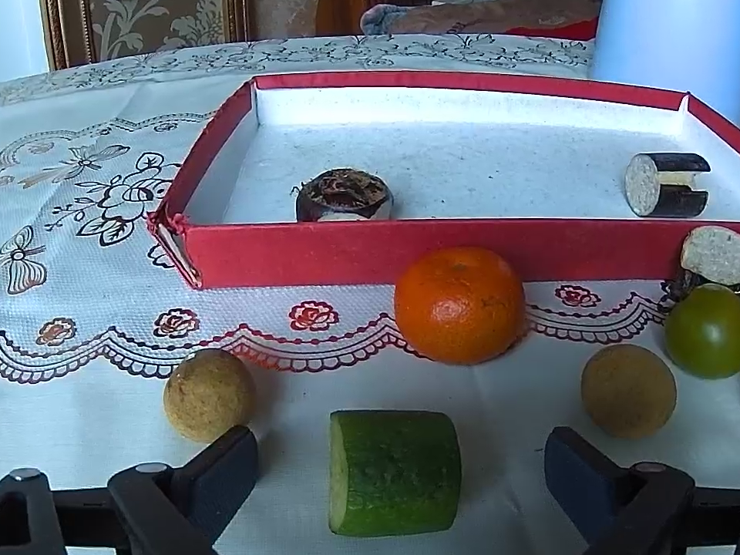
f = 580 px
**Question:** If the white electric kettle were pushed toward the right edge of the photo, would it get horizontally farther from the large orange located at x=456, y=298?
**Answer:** yes

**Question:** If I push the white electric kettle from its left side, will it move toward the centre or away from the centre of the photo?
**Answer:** away from the centre

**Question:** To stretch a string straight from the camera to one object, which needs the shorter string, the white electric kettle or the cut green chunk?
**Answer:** the cut green chunk

